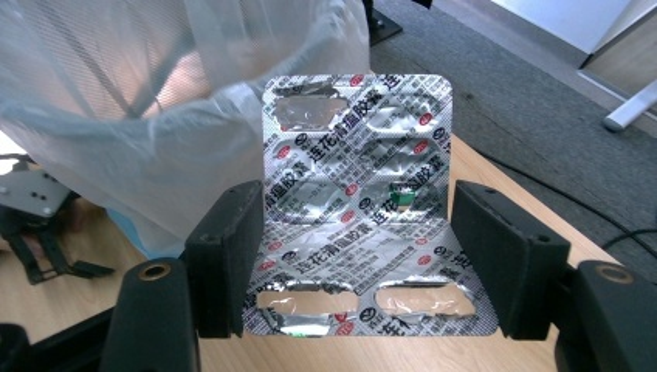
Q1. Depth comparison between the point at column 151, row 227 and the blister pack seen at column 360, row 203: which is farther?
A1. The point at column 151, row 227.

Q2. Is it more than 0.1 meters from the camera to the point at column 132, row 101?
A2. Yep.

